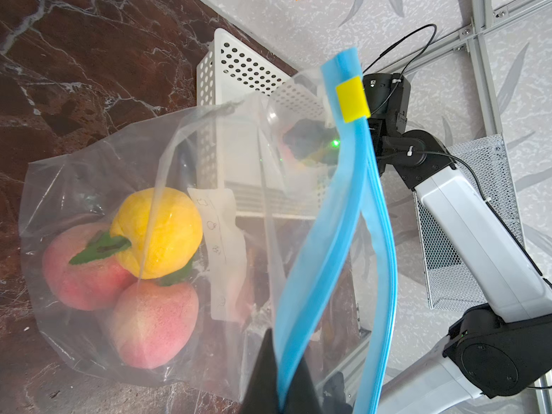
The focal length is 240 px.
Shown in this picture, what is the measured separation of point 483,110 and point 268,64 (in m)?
0.532

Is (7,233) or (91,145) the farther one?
(91,145)

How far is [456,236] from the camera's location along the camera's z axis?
297mm

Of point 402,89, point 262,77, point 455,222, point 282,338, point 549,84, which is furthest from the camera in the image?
point 549,84

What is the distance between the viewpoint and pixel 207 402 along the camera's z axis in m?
0.342

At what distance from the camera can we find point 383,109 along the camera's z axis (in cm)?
33.7

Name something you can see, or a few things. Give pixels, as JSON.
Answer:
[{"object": "yellow slider", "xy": [353, 99]}]

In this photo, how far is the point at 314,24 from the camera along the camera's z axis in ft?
1.804

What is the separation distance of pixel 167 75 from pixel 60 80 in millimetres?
132

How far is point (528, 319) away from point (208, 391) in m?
0.382

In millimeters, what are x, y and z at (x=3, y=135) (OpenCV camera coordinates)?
(-263, -65, 236)

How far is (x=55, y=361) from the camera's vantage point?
241 millimetres

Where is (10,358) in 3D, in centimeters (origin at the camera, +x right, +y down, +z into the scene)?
(-23.9, 12.8, 22.1)

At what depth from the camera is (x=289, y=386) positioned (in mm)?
66

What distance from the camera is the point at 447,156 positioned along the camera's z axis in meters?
0.290

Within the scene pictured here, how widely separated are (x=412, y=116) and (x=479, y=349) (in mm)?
595

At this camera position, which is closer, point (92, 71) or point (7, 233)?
point (7, 233)

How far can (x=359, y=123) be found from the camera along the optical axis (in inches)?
3.08
